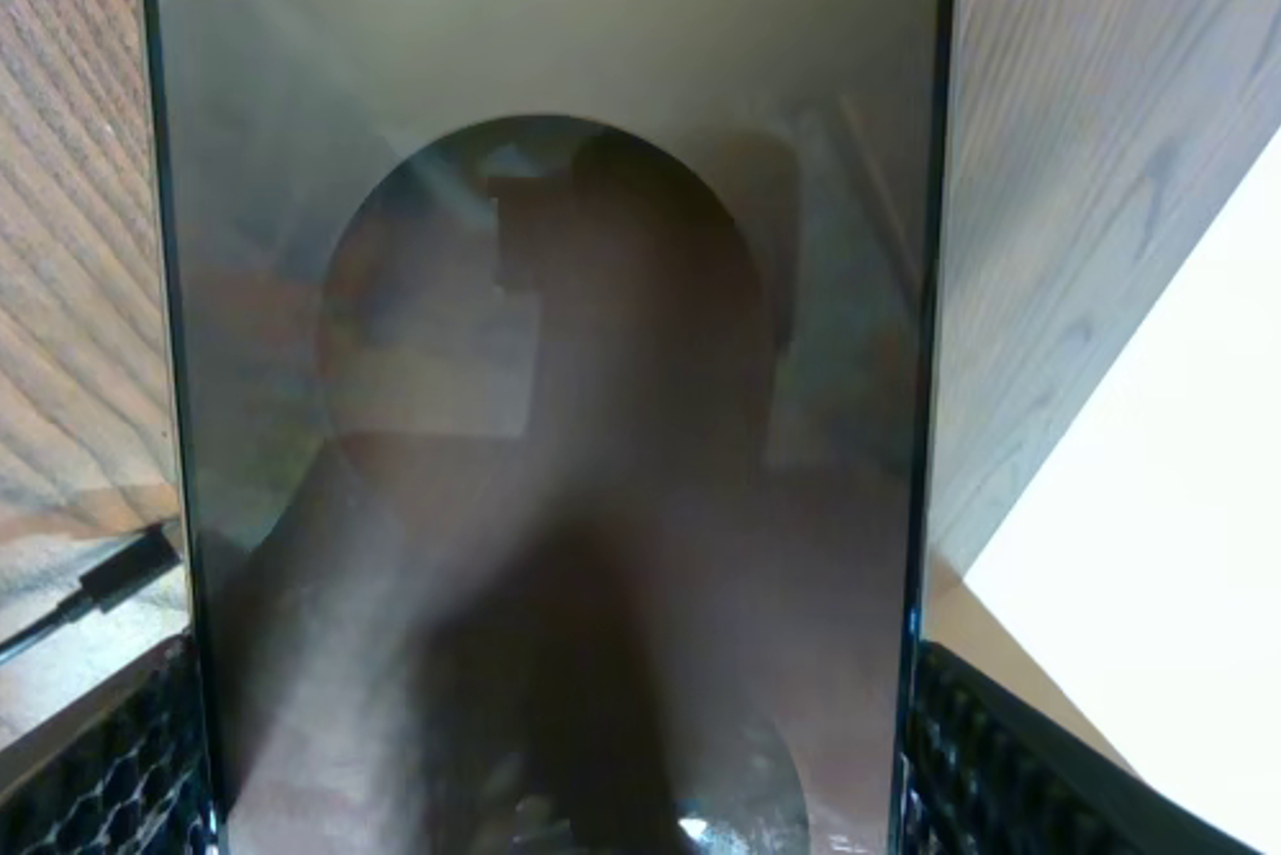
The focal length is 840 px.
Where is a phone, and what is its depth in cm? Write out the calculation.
Location: (550, 160)
Edges: (175, 391), (930, 391)
Apparent size = 930 − 175 = 755 px
Physical size ≈ 7.7 cm
Distance = focal length × physical size ÷ apparent size = 840 × 7.7 ÷ 755 = 8.6 cm
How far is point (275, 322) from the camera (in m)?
0.085
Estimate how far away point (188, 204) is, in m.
0.082
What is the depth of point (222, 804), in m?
0.094
